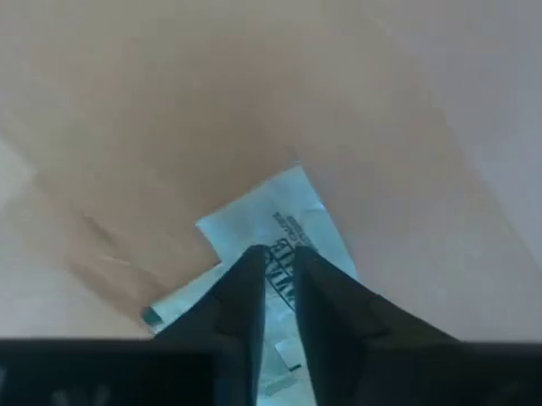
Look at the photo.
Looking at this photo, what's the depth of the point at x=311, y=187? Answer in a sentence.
The depth is 4.3 inches.
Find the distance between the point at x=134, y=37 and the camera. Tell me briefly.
3.7 inches, roughly.
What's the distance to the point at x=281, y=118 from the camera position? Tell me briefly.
4.1 inches.
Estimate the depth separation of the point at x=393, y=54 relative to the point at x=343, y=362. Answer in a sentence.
My estimate is 1.2 inches.
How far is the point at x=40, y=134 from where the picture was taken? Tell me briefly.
Around 4.0 inches.
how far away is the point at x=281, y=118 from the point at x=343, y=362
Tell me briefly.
2.5 inches
